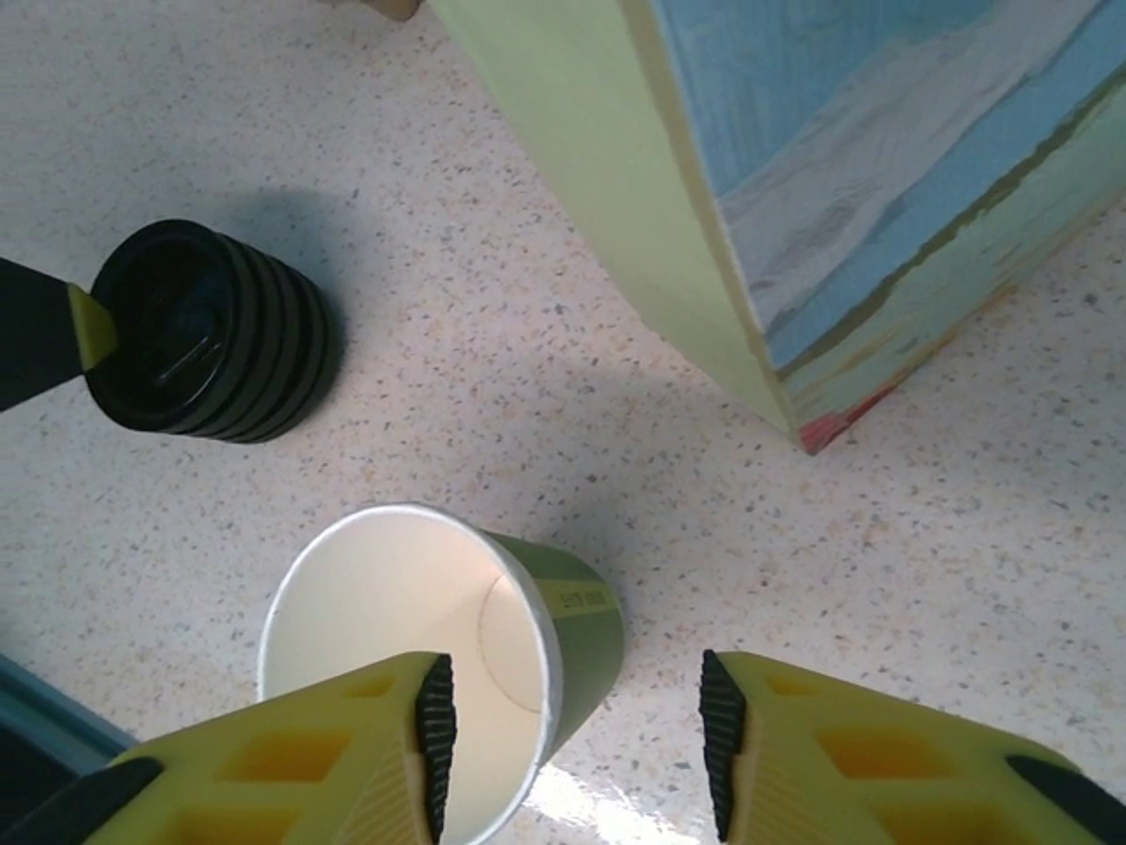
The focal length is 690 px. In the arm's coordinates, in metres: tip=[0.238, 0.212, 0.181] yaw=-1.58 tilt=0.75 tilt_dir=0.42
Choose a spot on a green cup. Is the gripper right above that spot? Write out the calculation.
Green cup: pixel (405, 617)
Spot straight below the gripper: (745, 616)
Offset right in the image ≈ -0.108 m
Offset up in the image ≈ 0.001 m
Image right, in the arm's axes = (cos(yaw), sin(yaw)) = (cos(-1.58), sin(-1.58)) = (-0.009, -1.000)
Image up, in the arm's axes = (-sin(yaw), cos(yaw)) = (1.000, -0.009)
Move = offset right · image right + offset up · image up = -0.108 · (-0.009, -1.000) + 0.001 · (1.000, -0.009) = (0.002, 0.108) m
New position = tip + move = (0.238, 0.212) + (0.002, 0.108) = (0.240, 0.320) m
Distance to move = √(0.002² + 0.108²) = 0.108 m
Lined up (within 0.02 m)? 0.108 ≥ 0.02, so no
